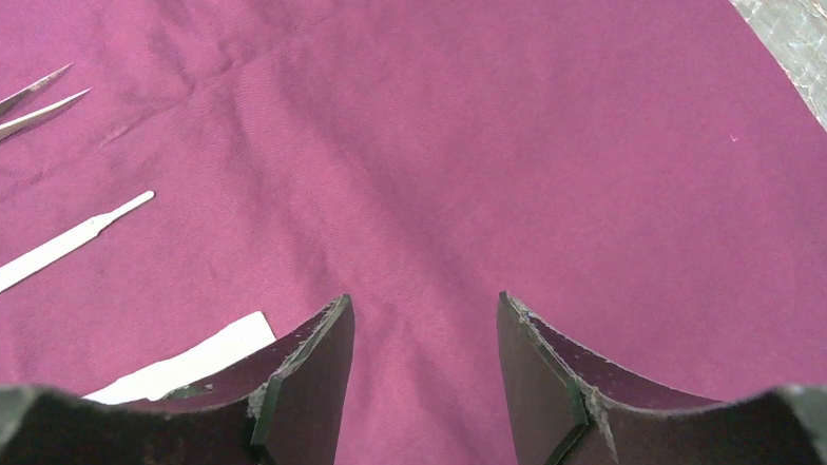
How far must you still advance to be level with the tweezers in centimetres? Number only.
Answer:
11.5
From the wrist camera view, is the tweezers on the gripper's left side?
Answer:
Yes
